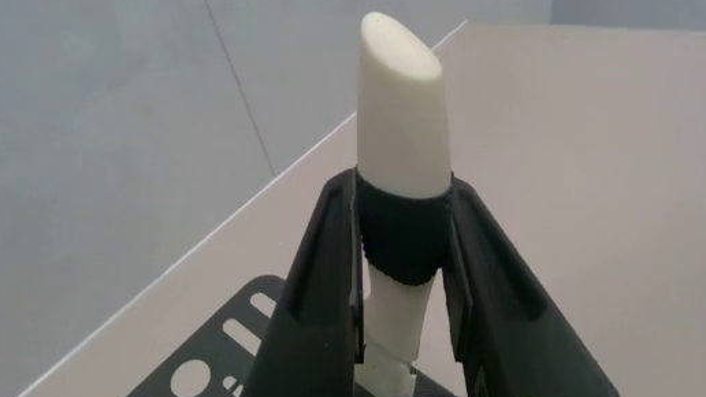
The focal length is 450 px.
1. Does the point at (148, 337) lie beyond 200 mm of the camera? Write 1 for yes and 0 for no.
1
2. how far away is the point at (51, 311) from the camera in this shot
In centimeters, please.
approximately 44.1 cm
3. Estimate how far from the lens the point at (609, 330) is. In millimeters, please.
approximately 364 mm
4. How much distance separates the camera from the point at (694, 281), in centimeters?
approximately 38.8 cm
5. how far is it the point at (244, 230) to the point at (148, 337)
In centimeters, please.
approximately 16.9 cm
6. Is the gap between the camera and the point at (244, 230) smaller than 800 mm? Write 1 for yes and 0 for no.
1
